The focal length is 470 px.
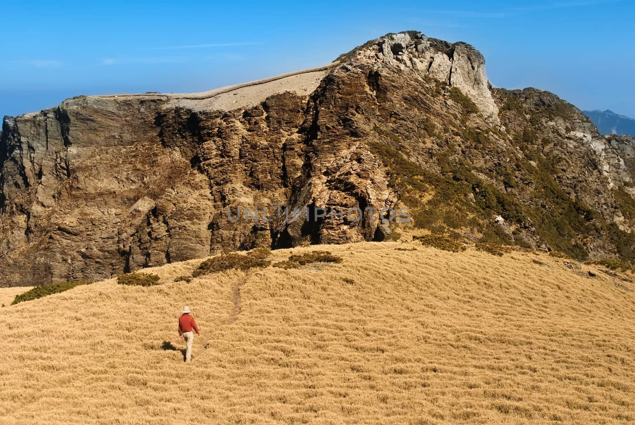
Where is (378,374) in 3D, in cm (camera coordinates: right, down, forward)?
(229, 610, 1783)

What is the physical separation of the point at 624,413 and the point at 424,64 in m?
63.7

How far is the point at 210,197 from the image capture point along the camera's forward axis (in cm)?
5841

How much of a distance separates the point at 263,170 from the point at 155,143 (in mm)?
17710

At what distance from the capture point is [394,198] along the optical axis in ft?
157

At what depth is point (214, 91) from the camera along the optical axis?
232 feet

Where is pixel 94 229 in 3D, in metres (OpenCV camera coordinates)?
(-27.82, 2.18, 59.09)

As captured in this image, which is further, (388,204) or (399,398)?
(388,204)

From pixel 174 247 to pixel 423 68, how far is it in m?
44.1

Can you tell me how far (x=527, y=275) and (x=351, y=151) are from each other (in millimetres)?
26254

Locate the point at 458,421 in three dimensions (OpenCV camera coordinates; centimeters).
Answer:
(426, 632, 1430)

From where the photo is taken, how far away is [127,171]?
63.6 m

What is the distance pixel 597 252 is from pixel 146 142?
61.5m

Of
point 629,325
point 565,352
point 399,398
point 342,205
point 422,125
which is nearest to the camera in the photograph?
point 399,398

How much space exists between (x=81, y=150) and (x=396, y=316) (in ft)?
188

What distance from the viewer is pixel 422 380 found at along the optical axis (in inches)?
676

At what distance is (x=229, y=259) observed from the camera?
3212cm

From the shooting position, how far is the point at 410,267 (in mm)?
30781

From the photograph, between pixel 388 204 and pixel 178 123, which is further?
pixel 178 123

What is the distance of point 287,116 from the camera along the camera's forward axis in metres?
61.6

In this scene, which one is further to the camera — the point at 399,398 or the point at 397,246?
the point at 397,246

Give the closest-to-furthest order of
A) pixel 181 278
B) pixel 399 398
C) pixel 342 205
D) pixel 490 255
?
pixel 399 398 < pixel 181 278 < pixel 490 255 < pixel 342 205

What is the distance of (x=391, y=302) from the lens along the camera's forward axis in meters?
25.8
